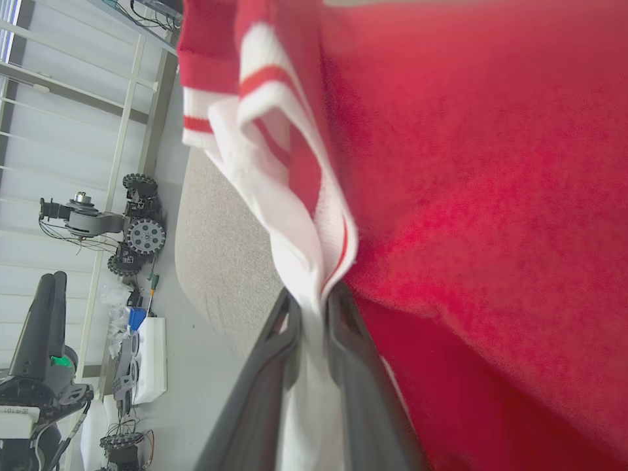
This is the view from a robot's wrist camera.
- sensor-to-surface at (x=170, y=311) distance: 1.63 m
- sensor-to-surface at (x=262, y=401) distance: 0.06 m
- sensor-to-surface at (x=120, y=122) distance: 2.07 m
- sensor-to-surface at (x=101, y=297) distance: 2.21 m
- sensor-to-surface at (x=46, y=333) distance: 0.24 m
